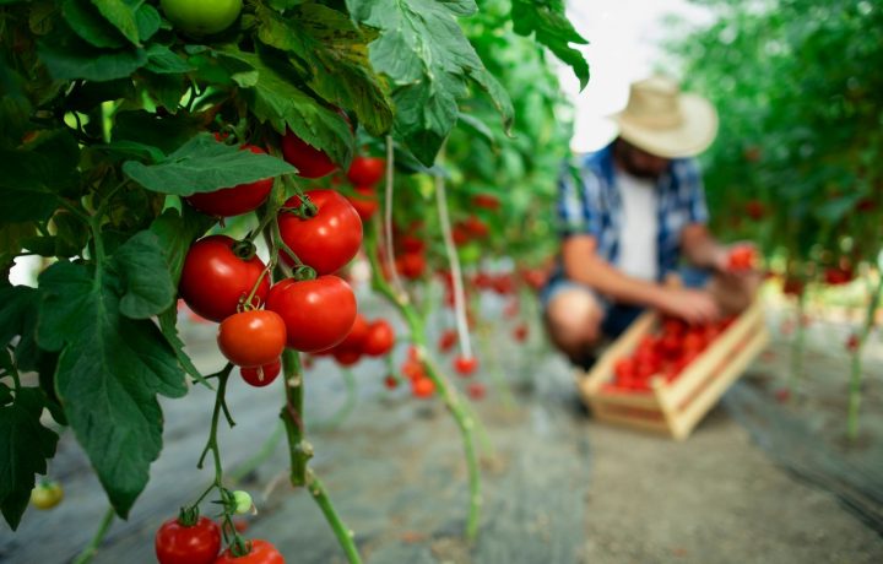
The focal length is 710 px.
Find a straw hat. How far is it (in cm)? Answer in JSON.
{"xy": [666, 119], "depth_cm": 198.5}
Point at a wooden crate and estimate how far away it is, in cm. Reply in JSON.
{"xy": [681, 391], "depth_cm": 163.4}
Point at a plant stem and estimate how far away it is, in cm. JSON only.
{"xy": [439, 384], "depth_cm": 119.1}
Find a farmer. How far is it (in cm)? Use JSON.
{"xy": [640, 228], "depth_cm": 210.9}
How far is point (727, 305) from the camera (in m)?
1.998
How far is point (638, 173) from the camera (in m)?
2.069
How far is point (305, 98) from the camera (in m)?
0.705
